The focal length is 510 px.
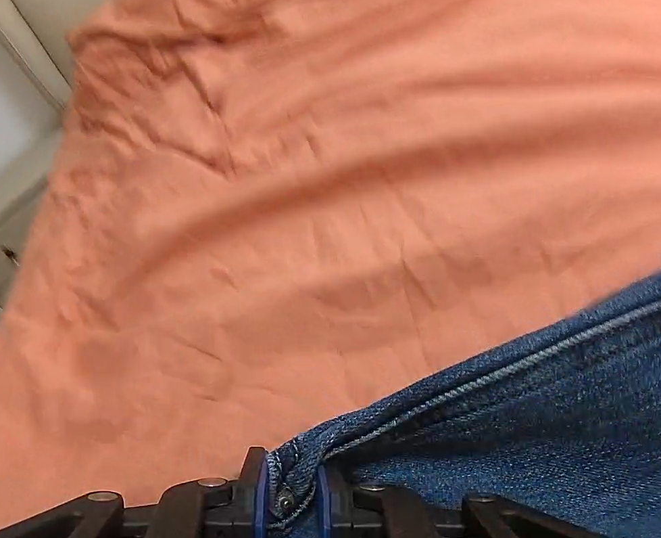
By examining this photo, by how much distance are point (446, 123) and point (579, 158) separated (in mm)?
93

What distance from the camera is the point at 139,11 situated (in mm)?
756

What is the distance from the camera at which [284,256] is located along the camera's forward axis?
0.980ft

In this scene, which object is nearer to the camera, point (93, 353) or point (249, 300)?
point (249, 300)

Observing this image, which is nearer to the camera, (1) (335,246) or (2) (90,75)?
(1) (335,246)

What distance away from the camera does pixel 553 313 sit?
22.3cm

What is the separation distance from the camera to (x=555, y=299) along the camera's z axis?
228 mm

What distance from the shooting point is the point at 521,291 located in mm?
237

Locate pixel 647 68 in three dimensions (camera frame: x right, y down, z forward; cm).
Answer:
(24.4, -16.4, 31.1)

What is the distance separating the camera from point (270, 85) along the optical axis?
1.616ft

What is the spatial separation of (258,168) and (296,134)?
0.04 m

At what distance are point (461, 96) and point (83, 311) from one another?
0.34m

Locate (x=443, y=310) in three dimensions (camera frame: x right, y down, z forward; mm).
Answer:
(56, 20, 244)

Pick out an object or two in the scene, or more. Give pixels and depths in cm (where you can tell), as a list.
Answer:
- orange bedsheet (363, 162): 32.2 cm
- jeans (633, 432)

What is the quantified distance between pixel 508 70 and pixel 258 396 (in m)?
0.31

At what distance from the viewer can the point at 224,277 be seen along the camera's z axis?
1.005 ft

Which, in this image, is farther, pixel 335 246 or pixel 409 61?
pixel 409 61

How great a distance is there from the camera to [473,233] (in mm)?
262
